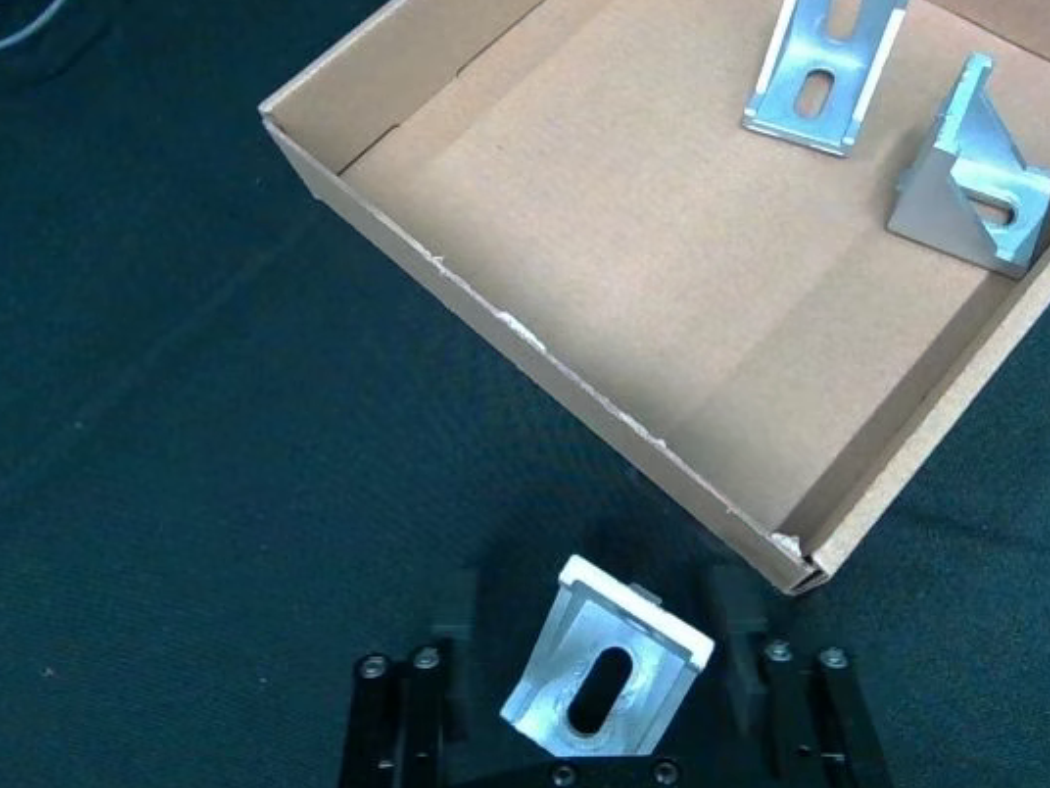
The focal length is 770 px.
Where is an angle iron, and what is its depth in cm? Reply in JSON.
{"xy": [596, 687], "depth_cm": 19.1}
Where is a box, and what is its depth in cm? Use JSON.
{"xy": [484, 314], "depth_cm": 20.5}
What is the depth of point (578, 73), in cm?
27.3
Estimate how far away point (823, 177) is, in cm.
24.5
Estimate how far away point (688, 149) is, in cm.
25.4
